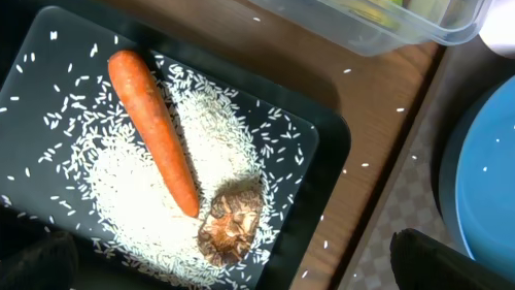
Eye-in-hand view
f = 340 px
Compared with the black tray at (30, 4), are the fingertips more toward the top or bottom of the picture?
bottom
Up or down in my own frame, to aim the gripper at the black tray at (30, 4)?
up
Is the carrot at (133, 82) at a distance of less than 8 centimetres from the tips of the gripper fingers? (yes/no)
no
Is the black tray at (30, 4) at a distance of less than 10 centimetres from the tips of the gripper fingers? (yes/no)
no
